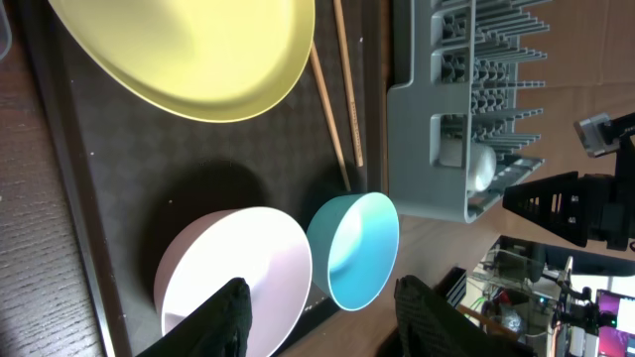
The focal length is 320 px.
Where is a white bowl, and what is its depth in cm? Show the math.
Location: (245, 243)
Edge pixels: (163, 258), (306, 293)
Span in pixels = sqrt((306 - 163)^2 + (293 - 258)^2) = 147 px
Physical span ≈ 11.4 cm
Distance = focal length * physical span / span in pixels = 320 * 11.4 / 147 = 24.8 cm
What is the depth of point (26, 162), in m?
0.167
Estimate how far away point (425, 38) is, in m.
0.368
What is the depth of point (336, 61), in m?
0.329
